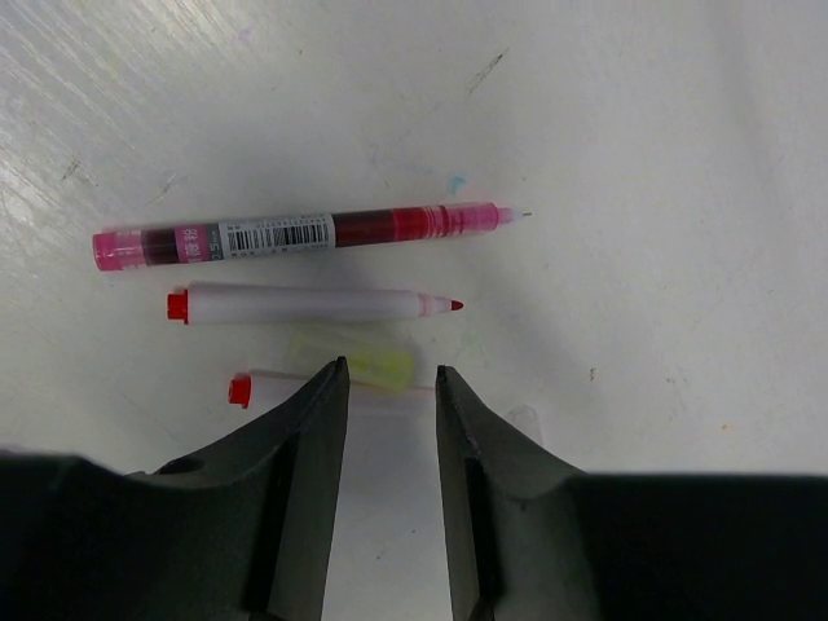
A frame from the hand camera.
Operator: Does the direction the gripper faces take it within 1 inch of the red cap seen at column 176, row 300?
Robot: no
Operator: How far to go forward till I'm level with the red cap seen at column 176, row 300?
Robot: It's 0.3 inches.
